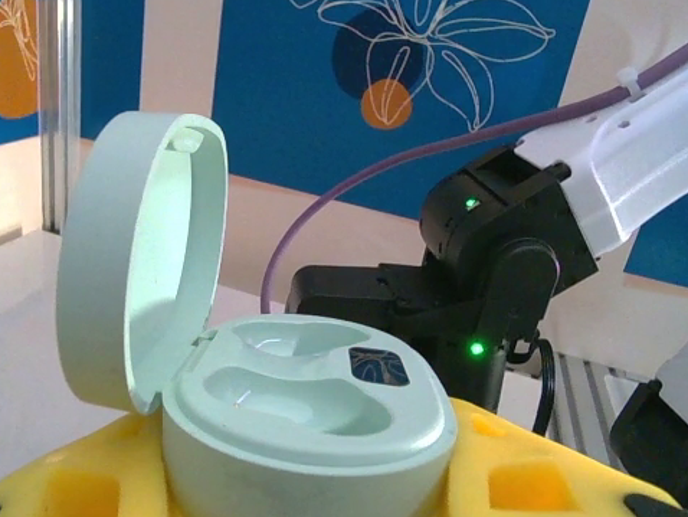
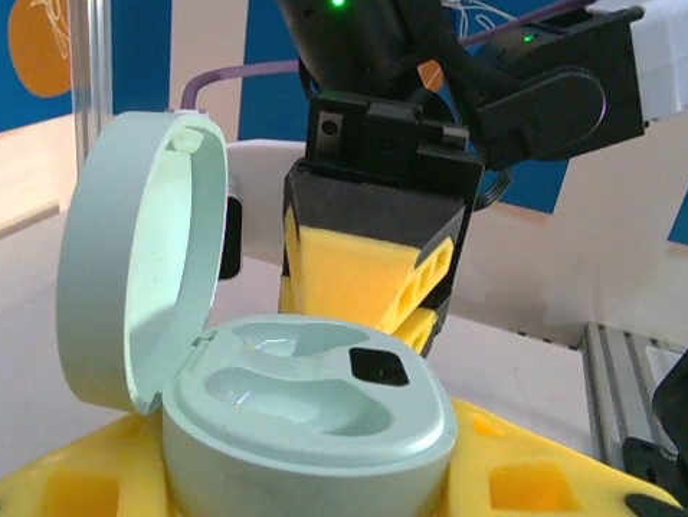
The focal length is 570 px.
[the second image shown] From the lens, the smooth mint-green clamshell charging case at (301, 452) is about 7 cm away.
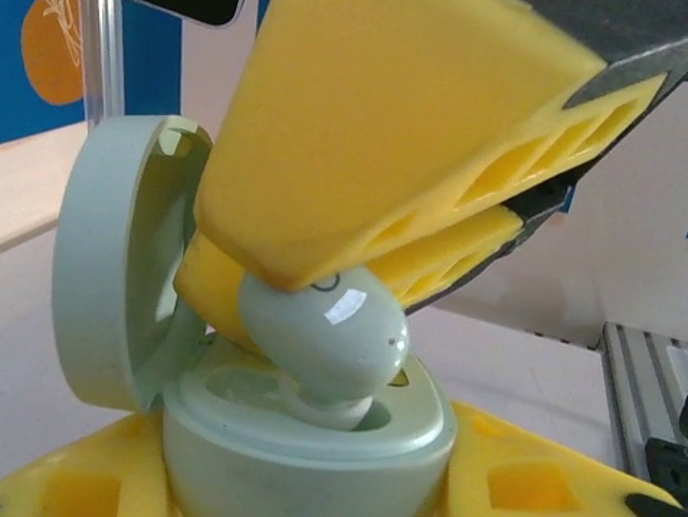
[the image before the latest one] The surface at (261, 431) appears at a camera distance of 7 cm.
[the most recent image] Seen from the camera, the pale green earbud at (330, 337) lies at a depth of 6 cm.
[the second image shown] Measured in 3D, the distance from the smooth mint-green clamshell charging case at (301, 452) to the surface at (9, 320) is 59 cm.
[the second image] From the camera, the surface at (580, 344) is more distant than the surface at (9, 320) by 17 cm.
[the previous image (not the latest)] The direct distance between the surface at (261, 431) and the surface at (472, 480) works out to 3 cm.
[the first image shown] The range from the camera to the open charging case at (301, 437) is 7 cm.
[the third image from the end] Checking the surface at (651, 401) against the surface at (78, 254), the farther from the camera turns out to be the surface at (651, 401).
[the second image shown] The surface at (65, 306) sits 7 cm from the camera.
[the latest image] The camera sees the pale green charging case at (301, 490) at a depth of 7 cm.
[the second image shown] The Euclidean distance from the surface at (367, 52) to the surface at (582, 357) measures 52 cm.
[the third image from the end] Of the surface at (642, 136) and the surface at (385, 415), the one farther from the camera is the surface at (642, 136).
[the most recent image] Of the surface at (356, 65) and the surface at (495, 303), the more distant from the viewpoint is the surface at (495, 303).
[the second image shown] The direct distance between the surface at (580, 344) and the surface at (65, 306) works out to 73 cm.
